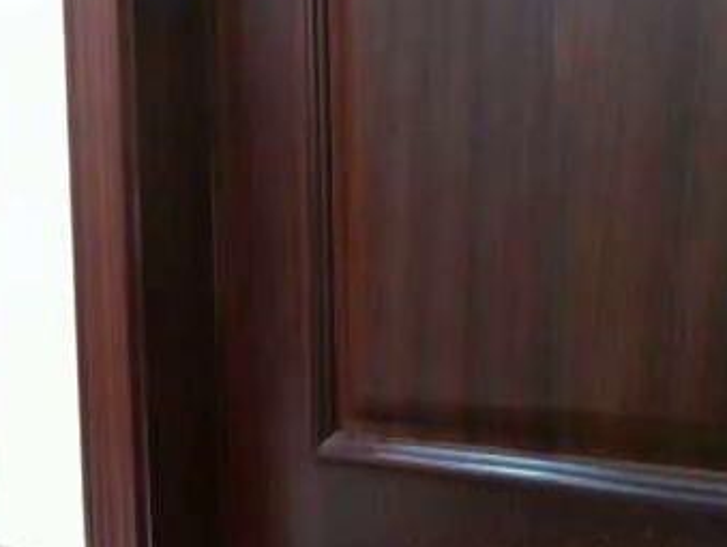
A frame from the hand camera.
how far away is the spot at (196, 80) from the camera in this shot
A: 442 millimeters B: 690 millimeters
B
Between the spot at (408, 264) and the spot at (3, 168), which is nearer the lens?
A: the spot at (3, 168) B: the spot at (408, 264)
B
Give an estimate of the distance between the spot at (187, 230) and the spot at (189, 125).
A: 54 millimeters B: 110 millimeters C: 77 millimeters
C
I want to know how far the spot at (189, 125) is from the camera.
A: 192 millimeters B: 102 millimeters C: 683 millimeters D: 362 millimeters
C
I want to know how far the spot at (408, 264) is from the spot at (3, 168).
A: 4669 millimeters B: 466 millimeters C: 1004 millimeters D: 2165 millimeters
B
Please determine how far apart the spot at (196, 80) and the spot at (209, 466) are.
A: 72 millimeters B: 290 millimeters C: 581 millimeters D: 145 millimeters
B
